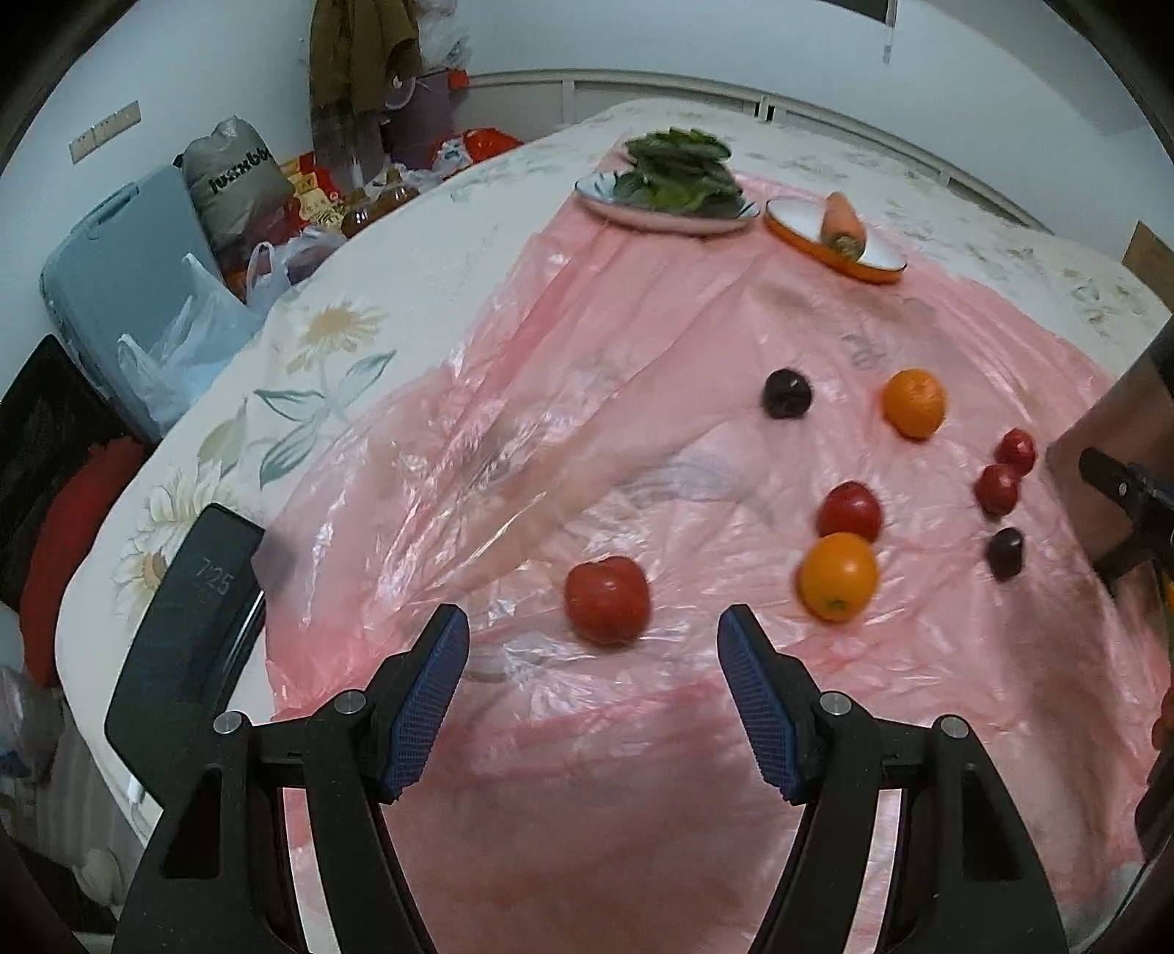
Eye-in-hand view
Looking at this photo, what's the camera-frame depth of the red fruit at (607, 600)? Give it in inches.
6.0 inches
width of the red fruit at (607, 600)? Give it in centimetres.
3.1 centimetres
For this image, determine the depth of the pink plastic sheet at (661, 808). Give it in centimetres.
12.2 centimetres
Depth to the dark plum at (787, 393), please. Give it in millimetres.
222 millimetres
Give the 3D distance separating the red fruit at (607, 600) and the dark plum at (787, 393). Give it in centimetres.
15.2 centimetres
